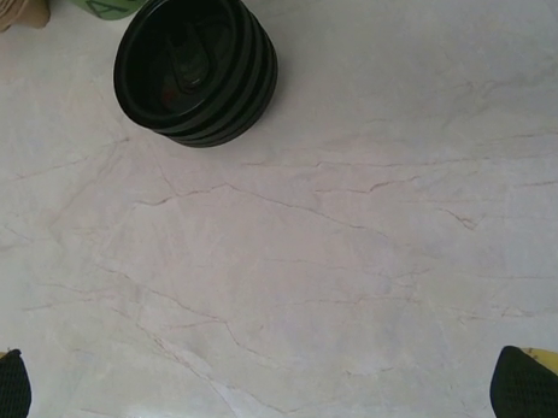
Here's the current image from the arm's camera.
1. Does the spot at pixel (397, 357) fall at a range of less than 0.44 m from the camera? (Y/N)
Y
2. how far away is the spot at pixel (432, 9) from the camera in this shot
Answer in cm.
27.7 cm
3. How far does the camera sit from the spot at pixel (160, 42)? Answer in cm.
28.0 cm
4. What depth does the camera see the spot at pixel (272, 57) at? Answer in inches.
10.8 in
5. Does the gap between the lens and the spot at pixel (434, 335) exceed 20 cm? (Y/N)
Y
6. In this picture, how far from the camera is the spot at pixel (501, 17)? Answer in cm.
26.6 cm
